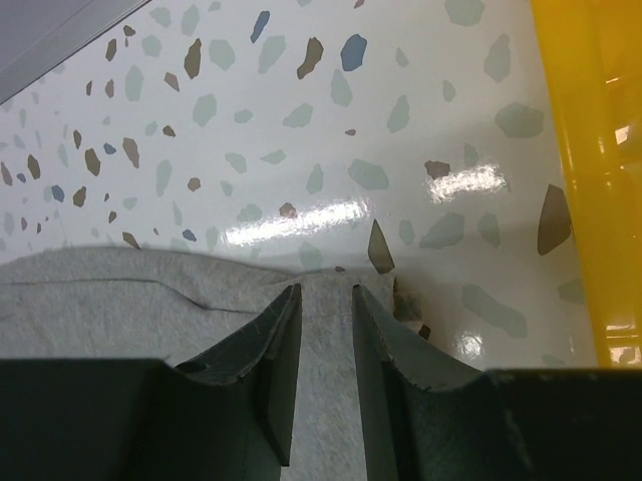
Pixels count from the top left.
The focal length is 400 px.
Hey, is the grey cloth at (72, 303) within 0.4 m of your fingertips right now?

yes

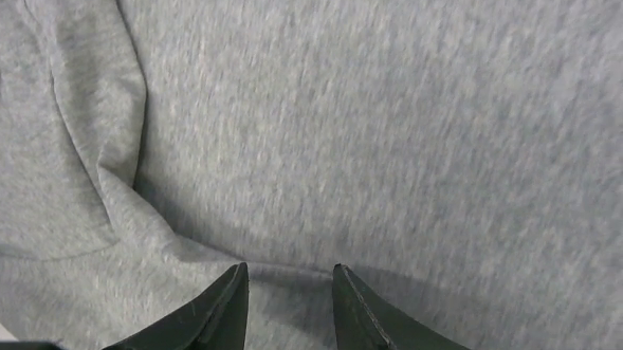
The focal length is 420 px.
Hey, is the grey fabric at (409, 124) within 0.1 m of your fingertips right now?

yes

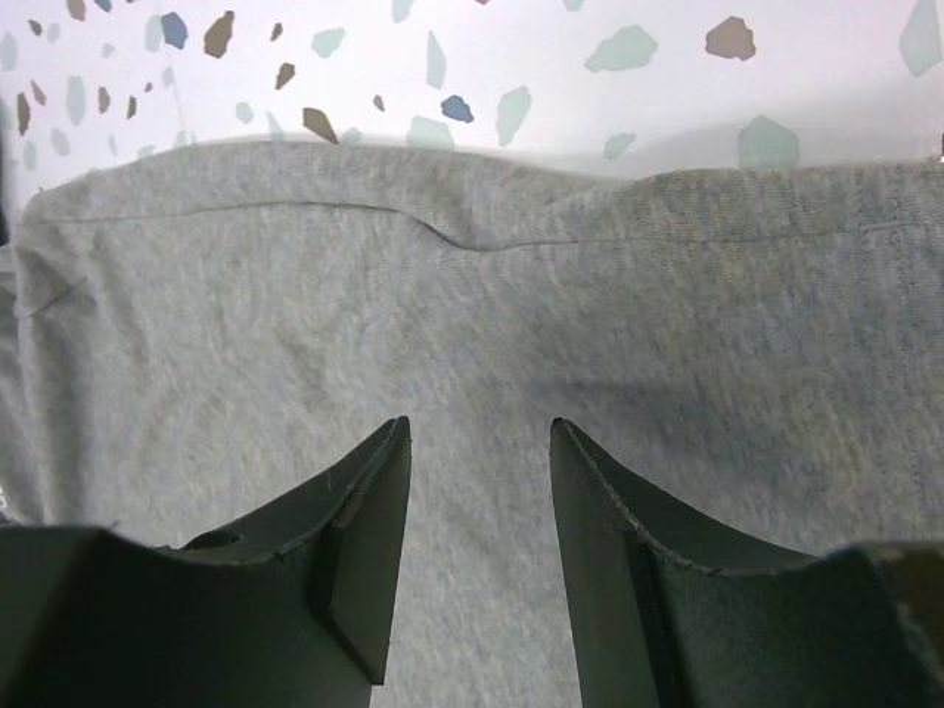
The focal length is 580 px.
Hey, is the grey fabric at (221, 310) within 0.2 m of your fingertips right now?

yes

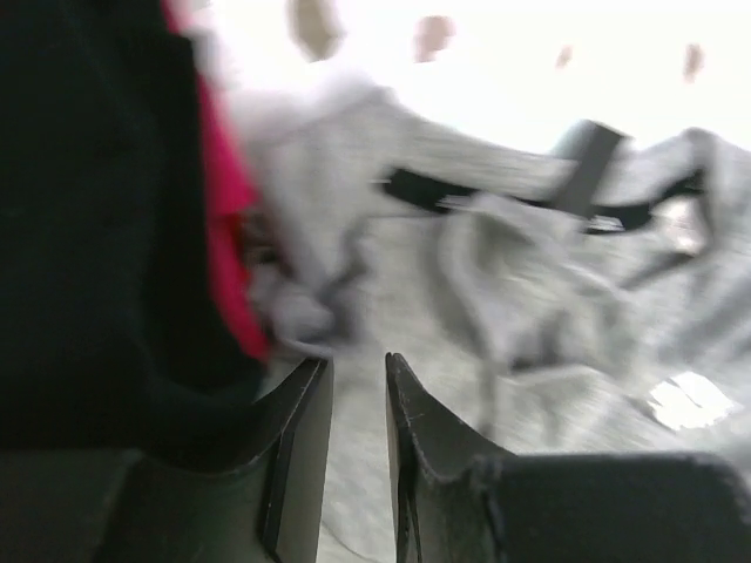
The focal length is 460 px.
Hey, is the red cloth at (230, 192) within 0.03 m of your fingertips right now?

no

